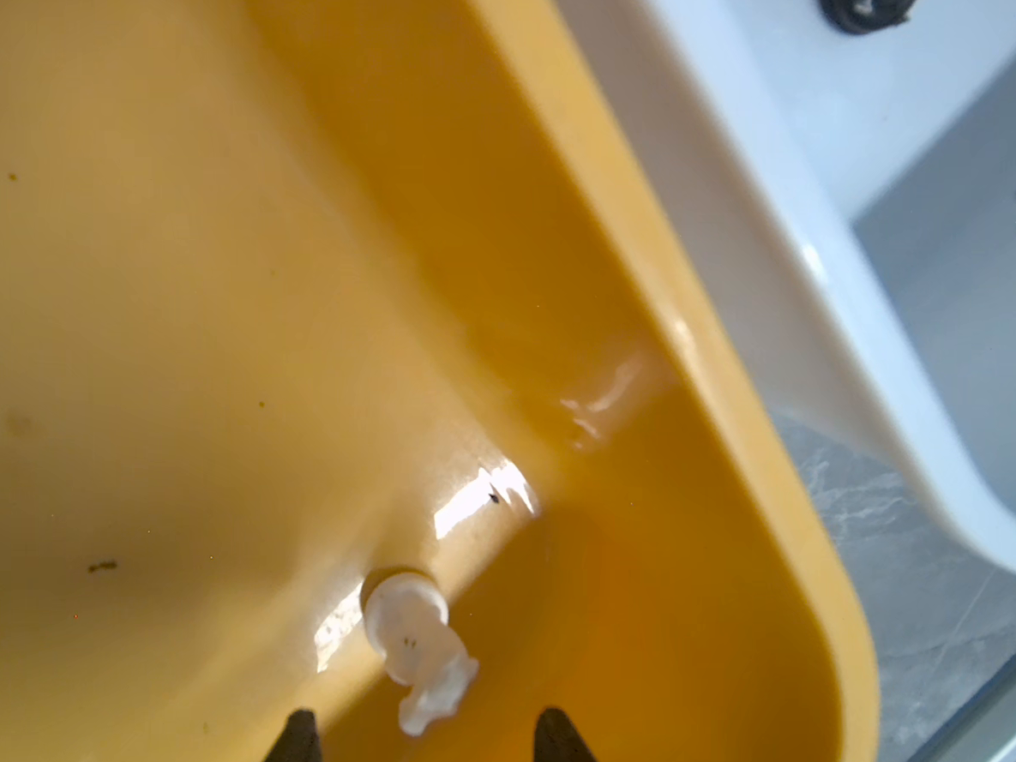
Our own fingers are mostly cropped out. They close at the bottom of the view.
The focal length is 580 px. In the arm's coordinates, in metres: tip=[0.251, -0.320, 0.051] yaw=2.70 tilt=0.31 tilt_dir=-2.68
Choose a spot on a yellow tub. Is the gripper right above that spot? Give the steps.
Yellow tub: pixel (161, 284)
Going straight down, the gripper lands at: (416, 713)
Gap right in the picture ≈ -0.041 m
Gap up in the picture ≈ 0.069 m
Picture right, in the arm's axes = (cos(yaw), sin(yaw)) = (cos(2.70), sin(2.70)) = (-0.904, 0.427)
Picture up, in the arm's axes = (-sin(yaw), cos(yaw)) = (-0.427, -0.904)
Move = gap right × picture right + gap up × picture up = -0.041 × (-0.904, 0.427) + 0.069 × (-0.427, -0.904) = (0.008, -0.080) m
Goal = tip + move = (0.251, -0.320) + (0.008, -0.080) = (0.259, -0.400) m
Length of the move = √(0.008² + (-0.080)²) = 0.080 m
Lined up (within 0.02 m)? 0.080 ≥ 0.02, so no
